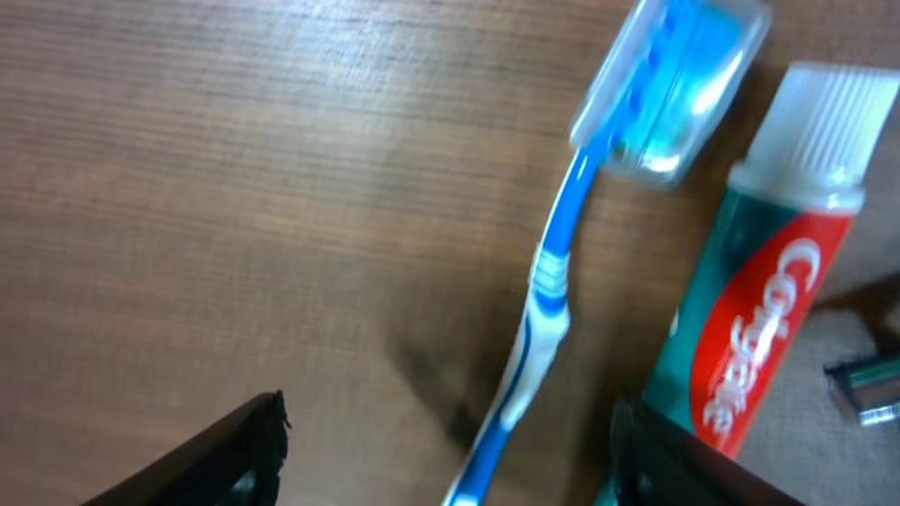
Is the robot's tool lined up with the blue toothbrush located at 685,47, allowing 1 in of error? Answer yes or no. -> no
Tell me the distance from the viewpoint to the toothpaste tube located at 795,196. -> It's about 3.2 in away.
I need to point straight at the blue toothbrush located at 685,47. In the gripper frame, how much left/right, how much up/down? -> You'd move 1.8 in to the right and 2.7 in up.
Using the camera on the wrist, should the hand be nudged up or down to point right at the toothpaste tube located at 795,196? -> Up in the wrist-cam view.
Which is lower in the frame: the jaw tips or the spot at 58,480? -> In the frame, the spot at 58,480 appears lower than the jaw tips.
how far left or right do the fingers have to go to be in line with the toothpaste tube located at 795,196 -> Close to 2.4 in to the right.
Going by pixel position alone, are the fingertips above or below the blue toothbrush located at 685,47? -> In the image, the fingertips are below the blue toothbrush located at 685,47.
